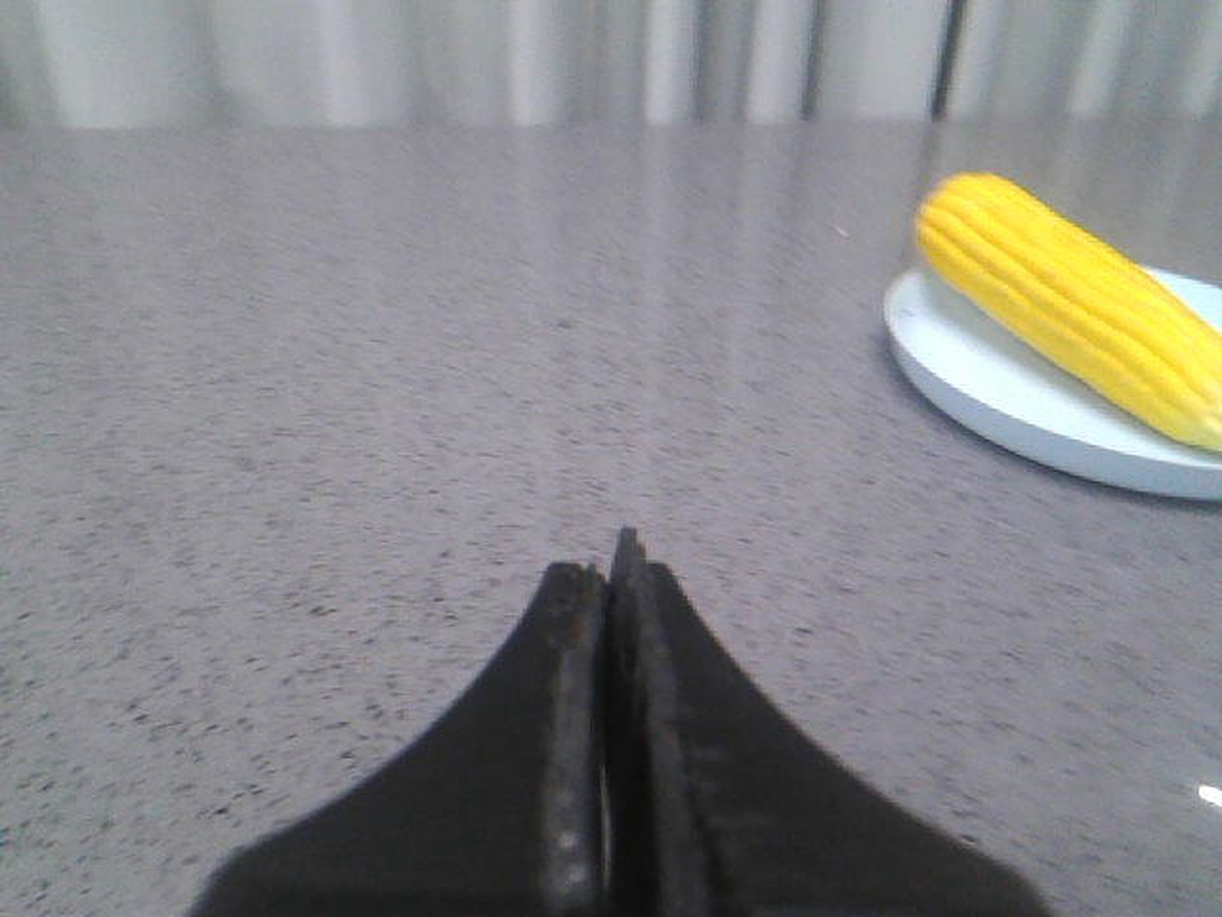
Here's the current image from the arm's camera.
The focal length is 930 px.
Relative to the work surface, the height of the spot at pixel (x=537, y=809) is 13.1 cm.
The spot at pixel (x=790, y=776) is 12.8 cm above the work surface.
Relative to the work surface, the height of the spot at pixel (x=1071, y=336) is 2.9 cm.
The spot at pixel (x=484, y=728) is 12.5 cm above the work surface.
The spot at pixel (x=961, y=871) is 13.3 cm above the work surface.
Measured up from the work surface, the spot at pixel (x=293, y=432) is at 0.0 cm.
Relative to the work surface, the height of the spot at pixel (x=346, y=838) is 13.3 cm.
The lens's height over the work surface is 18.6 cm.
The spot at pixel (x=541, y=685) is 12.2 cm above the work surface.
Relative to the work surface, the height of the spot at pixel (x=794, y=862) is 13.3 cm.
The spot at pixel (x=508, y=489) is 0.0 cm above the work surface.
